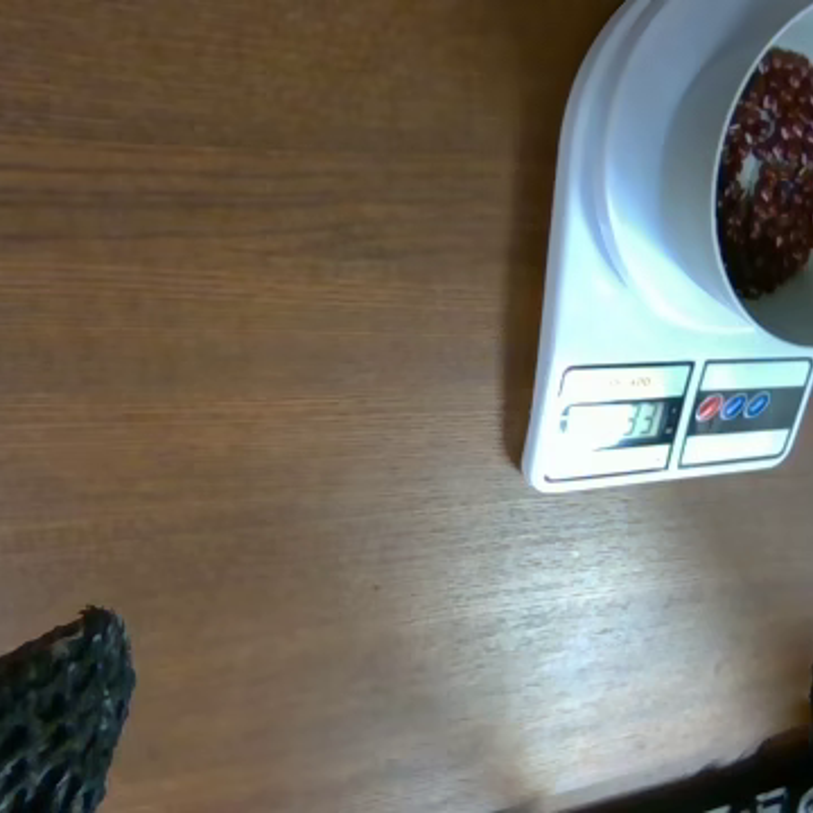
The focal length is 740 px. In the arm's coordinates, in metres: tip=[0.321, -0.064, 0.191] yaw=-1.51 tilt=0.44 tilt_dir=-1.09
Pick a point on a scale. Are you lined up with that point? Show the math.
Scale: pixel (671, 385)
Spot straight below the gripper: (269, 354)
Gap right in the picture ≈ 0.171 m
Gap up in the picture ≈ -0.022 m
Picture right, in the arm's axes = (cos(yaw), sin(yaw)) = (cos(-1.51), sin(-1.51)) = (0.061, -0.998)
Picture up, in the arm's axes = (-sin(yaw), cos(yaw)) = (0.998, 0.061)
Move = gap right × picture right + gap up × picture up = 0.171 × (0.061, -0.998) + (-0.022) × (0.998, 0.061) = (-0.012, -0.172) m
Goal = tip + move = (0.321, -0.064) + (-0.012, -0.172) = (0.309, -0.236) m
Length of the move = √((-0.012)² + (-0.172)²) = 0.172 m
Lined up (within 0.02 m)? 0.172 ≥ 0.02, so no
